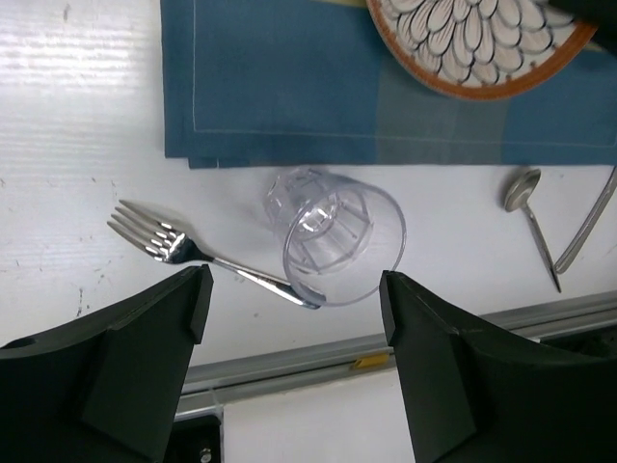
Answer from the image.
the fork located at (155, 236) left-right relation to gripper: Left.
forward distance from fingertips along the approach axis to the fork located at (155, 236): 9.1 cm.
